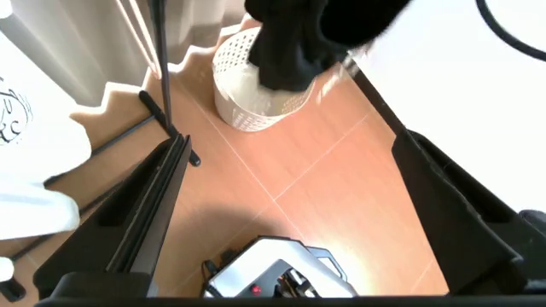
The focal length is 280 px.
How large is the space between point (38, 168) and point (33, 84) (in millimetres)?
208

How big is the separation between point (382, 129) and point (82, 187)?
59.73 inches

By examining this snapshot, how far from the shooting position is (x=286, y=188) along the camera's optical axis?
1357mm

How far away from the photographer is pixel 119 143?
1.191 meters

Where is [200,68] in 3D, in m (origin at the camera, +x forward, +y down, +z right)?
(1.383, -0.416, -0.339)

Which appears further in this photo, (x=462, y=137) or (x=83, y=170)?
(x=462, y=137)

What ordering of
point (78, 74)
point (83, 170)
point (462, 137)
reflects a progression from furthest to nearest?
point (462, 137)
point (83, 170)
point (78, 74)

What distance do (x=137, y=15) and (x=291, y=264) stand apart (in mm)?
1001

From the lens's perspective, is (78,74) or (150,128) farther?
(150,128)

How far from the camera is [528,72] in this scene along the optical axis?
102.7cm

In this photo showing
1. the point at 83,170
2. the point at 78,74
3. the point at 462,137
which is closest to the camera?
the point at 78,74

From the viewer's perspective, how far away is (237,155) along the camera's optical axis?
52.32 inches

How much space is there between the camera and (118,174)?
1154mm

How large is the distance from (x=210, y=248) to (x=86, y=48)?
869 mm

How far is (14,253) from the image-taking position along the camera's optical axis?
995 mm

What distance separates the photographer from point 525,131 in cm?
114.9

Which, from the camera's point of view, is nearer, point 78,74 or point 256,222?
point 78,74

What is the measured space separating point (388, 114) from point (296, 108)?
0.749 metres

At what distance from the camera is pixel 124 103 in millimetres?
1232

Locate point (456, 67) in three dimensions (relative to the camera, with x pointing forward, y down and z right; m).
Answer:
(1.194, -0.367, 0.811)

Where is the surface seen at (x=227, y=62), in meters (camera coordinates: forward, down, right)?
(1.273, -0.410, -0.188)

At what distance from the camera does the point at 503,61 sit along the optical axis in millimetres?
1059

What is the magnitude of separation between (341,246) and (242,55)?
3.385ft
